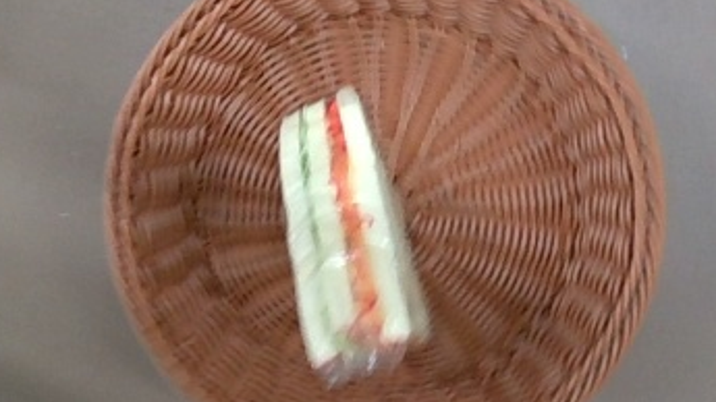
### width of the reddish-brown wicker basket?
~28.8 cm.

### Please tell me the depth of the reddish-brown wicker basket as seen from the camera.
~44.2 cm.

